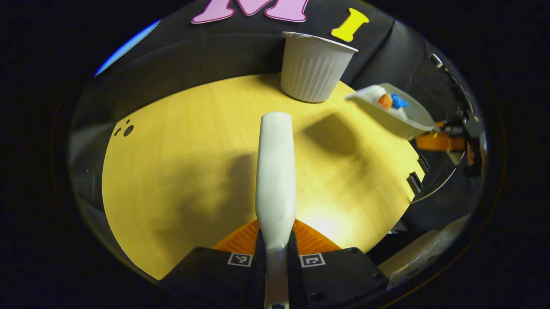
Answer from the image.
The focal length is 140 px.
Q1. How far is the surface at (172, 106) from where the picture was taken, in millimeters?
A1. 268 mm

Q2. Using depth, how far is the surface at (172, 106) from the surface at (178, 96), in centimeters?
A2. 5.2 cm

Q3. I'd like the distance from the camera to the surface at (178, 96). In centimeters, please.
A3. 29.0 cm

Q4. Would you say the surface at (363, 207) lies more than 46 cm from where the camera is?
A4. no

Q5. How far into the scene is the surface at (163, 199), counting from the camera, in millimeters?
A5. 161 mm

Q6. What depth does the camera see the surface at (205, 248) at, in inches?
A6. 2.5 in

